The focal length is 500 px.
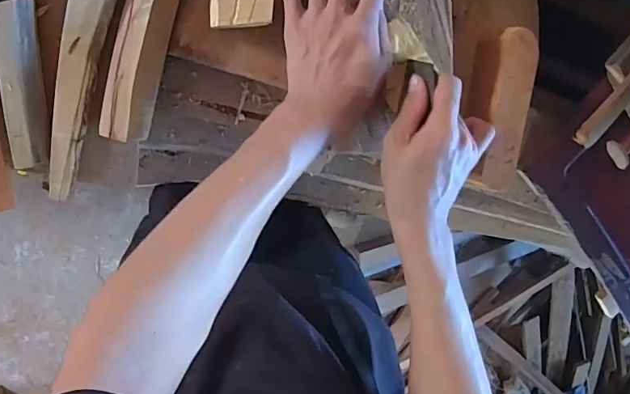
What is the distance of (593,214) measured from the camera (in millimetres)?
651

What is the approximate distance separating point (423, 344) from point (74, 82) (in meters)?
0.42

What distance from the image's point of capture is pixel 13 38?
403mm

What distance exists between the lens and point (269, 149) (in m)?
0.39

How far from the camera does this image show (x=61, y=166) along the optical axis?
476mm

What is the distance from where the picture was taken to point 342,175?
0.73 m

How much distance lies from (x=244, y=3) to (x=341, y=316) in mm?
345

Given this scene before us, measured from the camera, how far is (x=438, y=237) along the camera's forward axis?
0.43m

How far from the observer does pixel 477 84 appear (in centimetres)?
54.5

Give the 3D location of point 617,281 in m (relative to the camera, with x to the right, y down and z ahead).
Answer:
(0.483, 0.118, 0.678)

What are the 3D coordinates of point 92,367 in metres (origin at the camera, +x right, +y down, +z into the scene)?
(-0.139, 0.102, 0.272)

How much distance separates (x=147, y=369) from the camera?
0.956ft

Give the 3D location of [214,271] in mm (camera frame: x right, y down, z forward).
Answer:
(-71, 52, 343)

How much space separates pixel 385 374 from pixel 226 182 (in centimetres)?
29.0

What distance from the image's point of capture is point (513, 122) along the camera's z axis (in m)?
0.51
